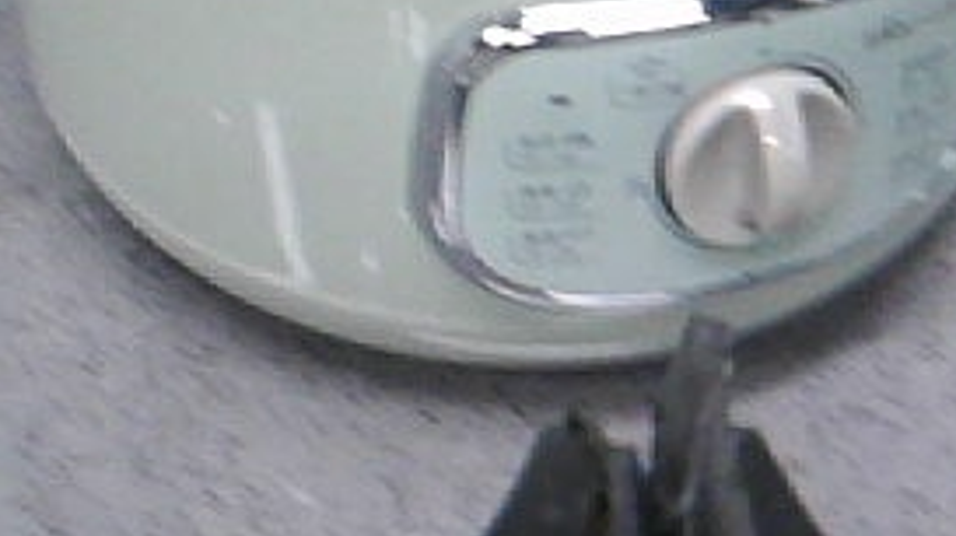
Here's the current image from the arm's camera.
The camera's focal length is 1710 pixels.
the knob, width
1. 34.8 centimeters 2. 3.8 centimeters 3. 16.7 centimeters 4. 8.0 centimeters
2
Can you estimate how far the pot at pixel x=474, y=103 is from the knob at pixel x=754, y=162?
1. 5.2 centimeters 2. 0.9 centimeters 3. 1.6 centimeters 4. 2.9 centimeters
1
